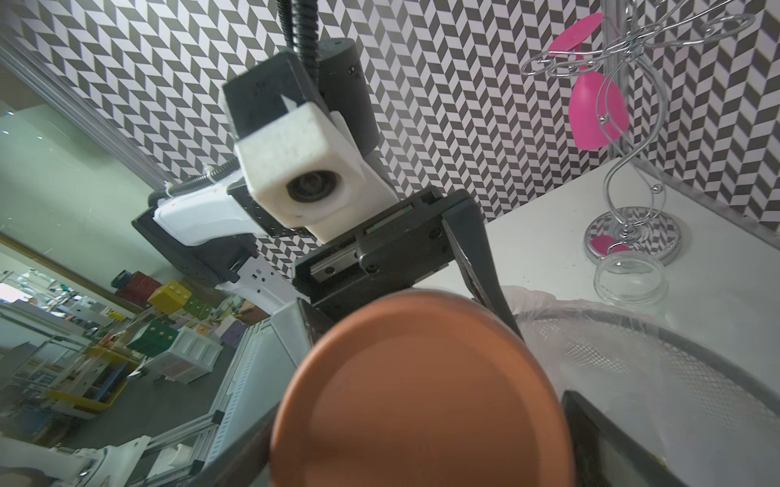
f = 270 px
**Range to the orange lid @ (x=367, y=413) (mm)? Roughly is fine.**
78 mm

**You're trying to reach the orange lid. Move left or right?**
left

